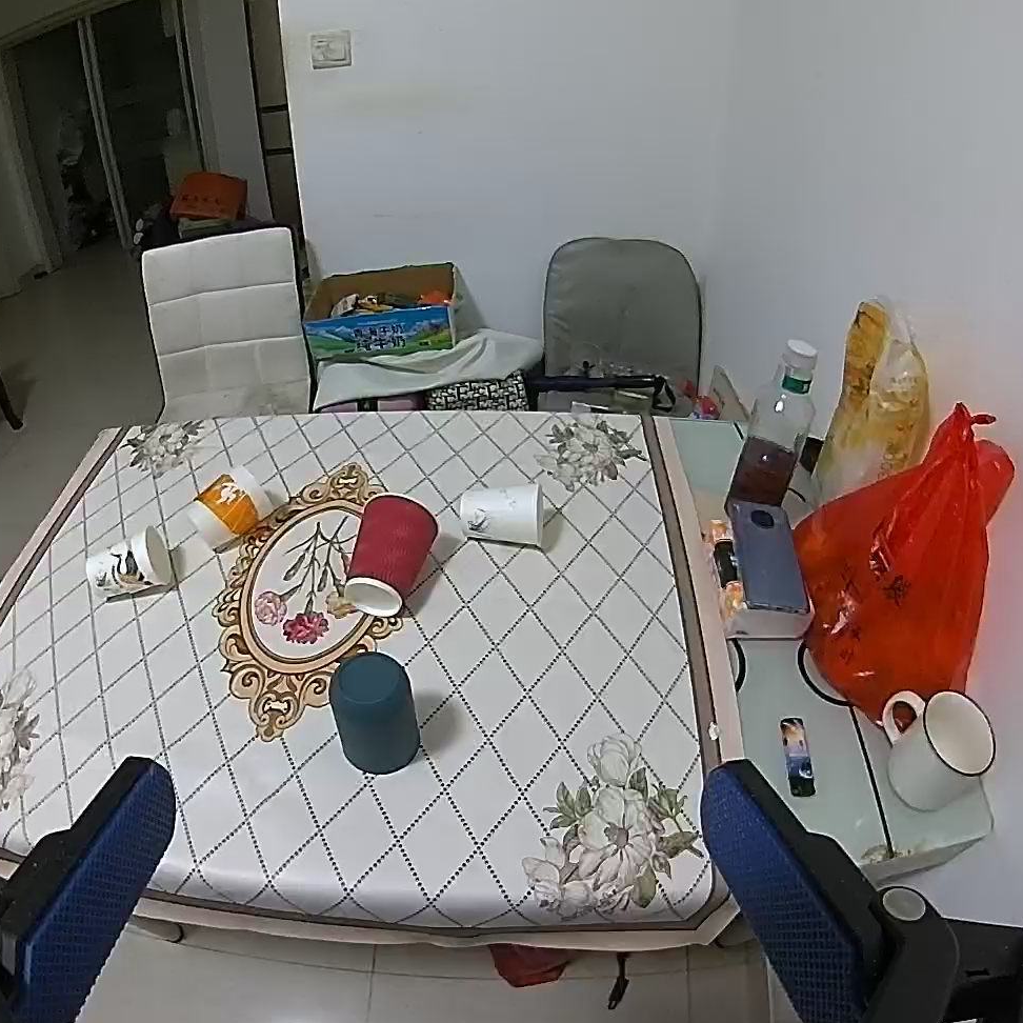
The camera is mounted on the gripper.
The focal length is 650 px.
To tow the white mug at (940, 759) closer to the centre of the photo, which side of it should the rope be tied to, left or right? left
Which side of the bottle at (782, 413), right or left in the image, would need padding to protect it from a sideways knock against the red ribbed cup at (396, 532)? left
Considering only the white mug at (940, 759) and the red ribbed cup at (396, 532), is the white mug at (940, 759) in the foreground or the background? the foreground
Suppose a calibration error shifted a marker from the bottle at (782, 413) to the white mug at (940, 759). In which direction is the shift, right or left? right
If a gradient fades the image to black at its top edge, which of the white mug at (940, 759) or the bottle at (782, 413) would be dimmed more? the bottle
